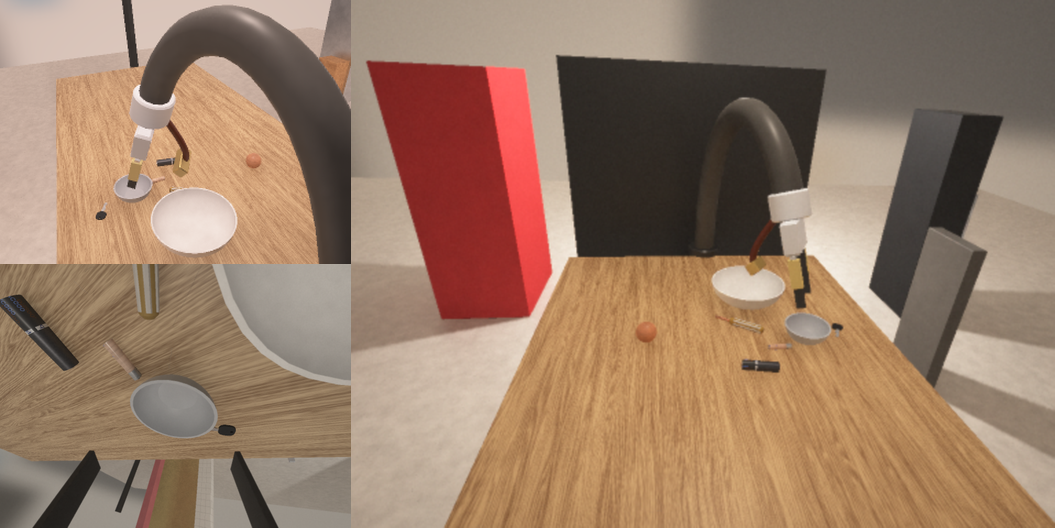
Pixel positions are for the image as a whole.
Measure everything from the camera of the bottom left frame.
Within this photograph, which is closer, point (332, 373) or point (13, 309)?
point (332, 373)

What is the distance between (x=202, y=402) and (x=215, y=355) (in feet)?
0.168

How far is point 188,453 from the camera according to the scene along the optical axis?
10.61 inches

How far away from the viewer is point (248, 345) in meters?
0.108

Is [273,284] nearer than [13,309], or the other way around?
[273,284]

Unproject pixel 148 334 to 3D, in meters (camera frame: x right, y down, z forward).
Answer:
(-0.023, -0.053, 0.119)

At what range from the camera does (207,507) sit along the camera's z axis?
1.197 metres

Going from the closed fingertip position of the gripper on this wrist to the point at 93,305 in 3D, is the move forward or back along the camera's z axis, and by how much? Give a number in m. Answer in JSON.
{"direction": "forward", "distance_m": 0.019}

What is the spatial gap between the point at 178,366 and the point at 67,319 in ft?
0.359

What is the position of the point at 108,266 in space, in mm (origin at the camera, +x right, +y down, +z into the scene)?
(-45, -87, 92)

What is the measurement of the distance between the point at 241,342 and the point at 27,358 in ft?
0.808

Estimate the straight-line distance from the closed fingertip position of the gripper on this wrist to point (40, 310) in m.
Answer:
0.169

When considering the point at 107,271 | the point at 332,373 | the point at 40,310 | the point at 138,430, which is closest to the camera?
the point at 332,373

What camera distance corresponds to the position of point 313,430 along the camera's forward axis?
159mm

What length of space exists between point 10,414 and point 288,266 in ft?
1.680

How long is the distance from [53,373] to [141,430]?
149 mm

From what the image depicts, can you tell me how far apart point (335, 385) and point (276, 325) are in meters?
0.098

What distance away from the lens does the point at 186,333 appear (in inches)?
4.41

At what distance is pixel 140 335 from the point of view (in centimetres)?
12.1

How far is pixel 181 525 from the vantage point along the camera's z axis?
1346 millimetres

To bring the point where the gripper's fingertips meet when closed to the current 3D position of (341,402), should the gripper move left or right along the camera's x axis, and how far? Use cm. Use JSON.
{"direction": "right", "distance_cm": 16.1}

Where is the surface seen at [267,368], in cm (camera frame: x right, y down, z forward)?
(8.0, -2.4, 11.8)

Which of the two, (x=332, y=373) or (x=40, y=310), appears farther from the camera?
(x=40, y=310)

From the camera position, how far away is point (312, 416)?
0.144 meters

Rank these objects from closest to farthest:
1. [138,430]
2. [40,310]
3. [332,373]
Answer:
[332,373]
[40,310]
[138,430]

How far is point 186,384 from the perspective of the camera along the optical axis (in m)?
0.107

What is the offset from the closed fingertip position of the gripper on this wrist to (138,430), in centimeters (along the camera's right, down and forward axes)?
(-5.9, 1.8, 15.1)
